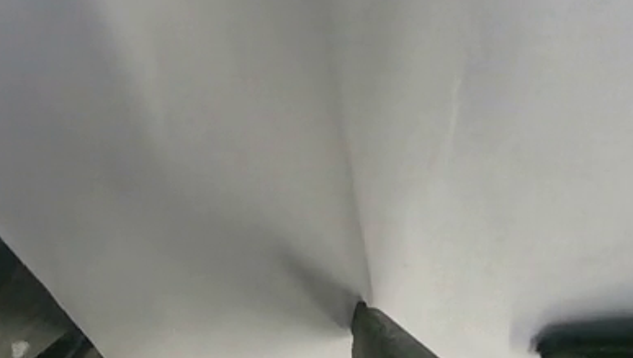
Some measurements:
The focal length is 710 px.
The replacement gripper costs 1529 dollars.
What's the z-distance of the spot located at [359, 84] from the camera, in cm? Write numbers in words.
Thirteen centimetres
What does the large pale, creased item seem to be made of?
It seems to be made of thin cloth or paper, though it's hard to be sure which.
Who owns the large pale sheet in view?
Can't tell from the photo.
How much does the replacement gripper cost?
1529 dollars
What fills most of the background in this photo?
A smooth, pale grey-white sheet with creases.
